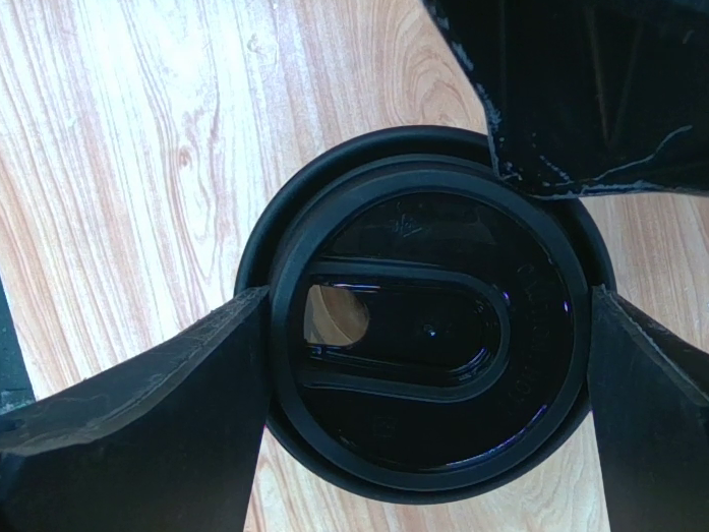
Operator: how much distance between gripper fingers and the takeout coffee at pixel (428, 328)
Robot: 0.7 centimeters.
